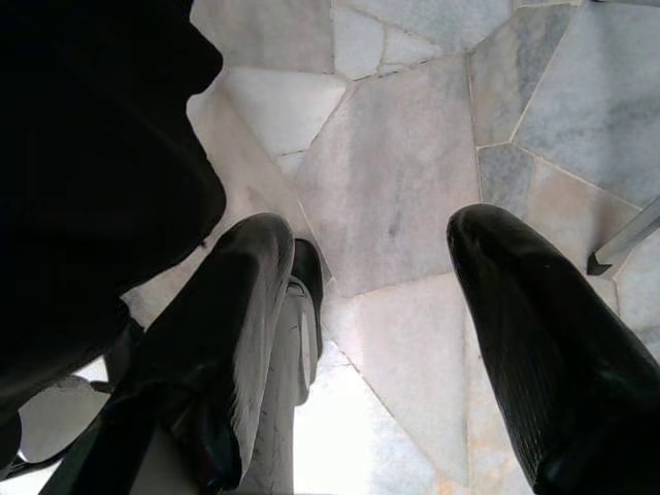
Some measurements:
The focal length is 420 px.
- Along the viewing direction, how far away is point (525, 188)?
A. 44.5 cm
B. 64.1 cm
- B
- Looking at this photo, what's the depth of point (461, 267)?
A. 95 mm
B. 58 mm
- A
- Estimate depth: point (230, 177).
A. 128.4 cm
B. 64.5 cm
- B
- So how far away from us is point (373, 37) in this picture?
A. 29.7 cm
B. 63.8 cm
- B
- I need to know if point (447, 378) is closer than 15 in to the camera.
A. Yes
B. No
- B
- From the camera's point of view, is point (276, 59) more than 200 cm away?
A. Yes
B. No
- B
